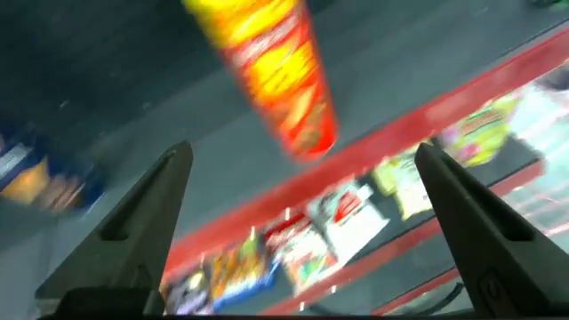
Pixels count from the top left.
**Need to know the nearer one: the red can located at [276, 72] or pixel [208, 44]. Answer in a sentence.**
The red can located at [276, 72] is closer.

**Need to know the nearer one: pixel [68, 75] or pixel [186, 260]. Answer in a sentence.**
Pixel [186, 260] is closer.

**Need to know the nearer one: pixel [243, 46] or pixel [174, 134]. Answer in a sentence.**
Pixel [243, 46] is closer.

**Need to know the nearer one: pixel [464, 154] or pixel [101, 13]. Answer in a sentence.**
Pixel [101, 13] is closer.

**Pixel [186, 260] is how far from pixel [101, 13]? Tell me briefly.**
Close to 0.368 m.

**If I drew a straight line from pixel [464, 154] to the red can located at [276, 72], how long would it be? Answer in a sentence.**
It comes to 0.591 m.

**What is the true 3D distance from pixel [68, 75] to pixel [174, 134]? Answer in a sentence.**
It comes to 0.187 m.

